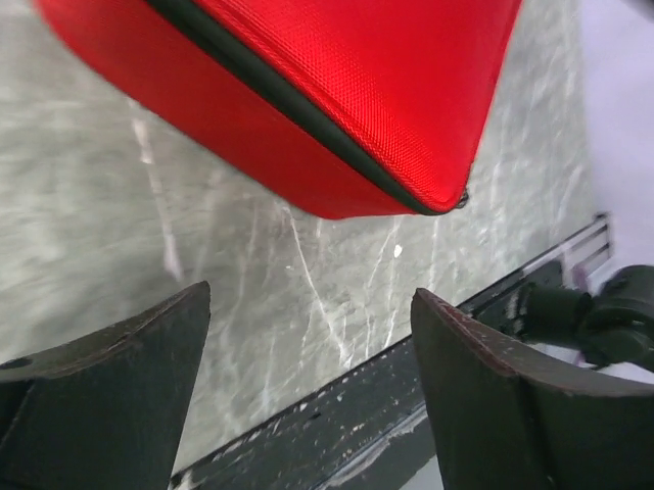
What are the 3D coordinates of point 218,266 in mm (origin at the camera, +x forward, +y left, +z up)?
(233, 62, -11)

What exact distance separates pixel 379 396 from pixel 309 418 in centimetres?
6.8

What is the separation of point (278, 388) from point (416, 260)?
157mm

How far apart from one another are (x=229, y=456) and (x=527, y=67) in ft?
1.614

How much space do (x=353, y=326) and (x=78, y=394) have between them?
0.783 ft

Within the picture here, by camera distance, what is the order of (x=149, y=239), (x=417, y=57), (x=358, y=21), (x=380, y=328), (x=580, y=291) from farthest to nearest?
(x=580, y=291), (x=380, y=328), (x=149, y=239), (x=417, y=57), (x=358, y=21)

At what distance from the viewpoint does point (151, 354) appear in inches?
3.96

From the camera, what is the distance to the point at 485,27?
220 mm

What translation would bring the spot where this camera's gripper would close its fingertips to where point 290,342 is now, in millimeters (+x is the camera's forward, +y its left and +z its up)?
(116, 17, -45)

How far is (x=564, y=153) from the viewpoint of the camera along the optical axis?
1.707 ft

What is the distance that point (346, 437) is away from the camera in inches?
11.64

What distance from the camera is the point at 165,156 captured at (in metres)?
0.213

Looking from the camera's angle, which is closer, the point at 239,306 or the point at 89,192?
the point at 89,192

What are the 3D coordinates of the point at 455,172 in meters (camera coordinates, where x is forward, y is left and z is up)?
(0.208, -0.067, 0.039)

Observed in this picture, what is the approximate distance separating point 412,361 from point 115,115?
0.919 feet

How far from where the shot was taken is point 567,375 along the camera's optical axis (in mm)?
72

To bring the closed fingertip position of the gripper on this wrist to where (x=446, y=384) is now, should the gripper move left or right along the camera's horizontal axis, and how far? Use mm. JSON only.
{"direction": "right", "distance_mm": 38}

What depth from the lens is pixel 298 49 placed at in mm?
144

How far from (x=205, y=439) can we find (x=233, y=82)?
19.5 centimetres

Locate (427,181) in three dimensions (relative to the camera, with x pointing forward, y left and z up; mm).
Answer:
(193, -49, 32)

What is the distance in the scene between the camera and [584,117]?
559mm

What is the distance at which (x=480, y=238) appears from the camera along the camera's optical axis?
40.1cm

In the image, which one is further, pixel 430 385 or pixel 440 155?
pixel 440 155

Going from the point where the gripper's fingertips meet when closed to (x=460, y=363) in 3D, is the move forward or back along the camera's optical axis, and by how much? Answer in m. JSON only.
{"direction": "back", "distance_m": 0.054}

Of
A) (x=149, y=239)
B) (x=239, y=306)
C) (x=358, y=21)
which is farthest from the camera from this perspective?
(x=239, y=306)

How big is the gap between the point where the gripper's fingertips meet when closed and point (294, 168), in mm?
82
